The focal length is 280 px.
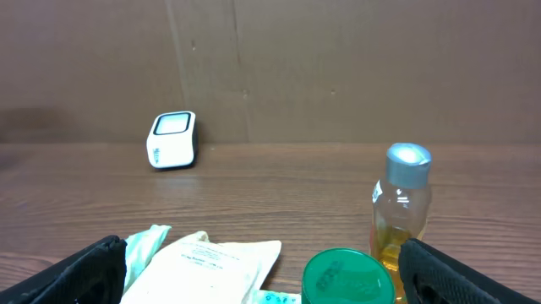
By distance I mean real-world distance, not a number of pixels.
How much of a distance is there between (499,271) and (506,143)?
1.277 feet

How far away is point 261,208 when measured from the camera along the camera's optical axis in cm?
42.4

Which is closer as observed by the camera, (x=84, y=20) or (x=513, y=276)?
(x=513, y=276)

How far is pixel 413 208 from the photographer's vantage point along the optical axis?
0.211 meters

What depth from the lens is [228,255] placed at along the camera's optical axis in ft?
0.963

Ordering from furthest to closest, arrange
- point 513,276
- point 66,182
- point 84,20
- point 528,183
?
point 84,20
point 66,182
point 528,183
point 513,276

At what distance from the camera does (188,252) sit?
0.290 metres

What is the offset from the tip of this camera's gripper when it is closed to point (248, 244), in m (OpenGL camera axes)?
(-0.024, -0.079, -0.237)

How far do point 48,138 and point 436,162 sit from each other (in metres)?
0.988

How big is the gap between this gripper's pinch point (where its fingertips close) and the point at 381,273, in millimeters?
146

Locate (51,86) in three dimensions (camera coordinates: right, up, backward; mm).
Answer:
(-562, 166, -703)

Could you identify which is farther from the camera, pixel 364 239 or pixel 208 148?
pixel 208 148

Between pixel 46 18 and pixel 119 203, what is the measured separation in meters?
0.499

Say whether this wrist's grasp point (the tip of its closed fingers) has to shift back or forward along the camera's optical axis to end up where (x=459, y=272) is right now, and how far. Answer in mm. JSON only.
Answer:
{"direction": "back", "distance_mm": 27}

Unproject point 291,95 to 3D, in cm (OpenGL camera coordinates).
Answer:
(5.0, 12.1, -59.5)

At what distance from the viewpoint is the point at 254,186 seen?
18.98 inches

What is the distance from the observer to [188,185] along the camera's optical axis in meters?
0.501

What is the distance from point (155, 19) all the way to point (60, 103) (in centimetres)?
37.8

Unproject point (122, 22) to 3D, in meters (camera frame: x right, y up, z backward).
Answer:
(-0.316, 0.280, -0.592)

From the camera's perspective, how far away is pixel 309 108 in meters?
0.600

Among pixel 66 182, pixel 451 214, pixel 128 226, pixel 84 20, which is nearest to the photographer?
pixel 451 214

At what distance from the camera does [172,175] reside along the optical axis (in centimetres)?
54.0

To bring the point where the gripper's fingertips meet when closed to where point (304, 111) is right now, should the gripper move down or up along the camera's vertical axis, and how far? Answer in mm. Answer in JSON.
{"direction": "up", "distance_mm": 121}

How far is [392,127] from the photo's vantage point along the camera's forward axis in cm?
58.6

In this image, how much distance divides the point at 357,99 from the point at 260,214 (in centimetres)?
32.7

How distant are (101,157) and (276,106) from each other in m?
0.435

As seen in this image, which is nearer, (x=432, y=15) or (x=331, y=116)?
(x=432, y=15)
